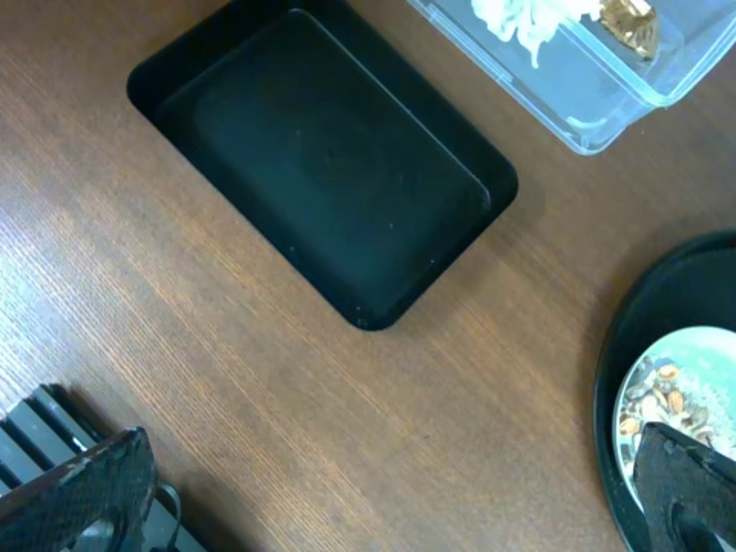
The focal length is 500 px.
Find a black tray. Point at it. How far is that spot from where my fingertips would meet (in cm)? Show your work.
Where the fingertips would meet: pixel (394, 453), depth ≈ 9.5 cm
Black tray: pixel (362, 175), depth ≈ 42.1 cm
Ahead = object depth - fingertip depth = 42.1 - 9.5 = 32.6 cm
Right of the fingertips ≈ -3.1 cm
Down from the fingertips ≈ -11.9 cm
Distance = √(ahead² + right² + down²) = √(32.6² + (-3.1)² + (-11.9)²) = 34.8 cm
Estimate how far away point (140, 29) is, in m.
0.411
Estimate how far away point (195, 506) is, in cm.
35.0
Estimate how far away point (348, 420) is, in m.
0.381
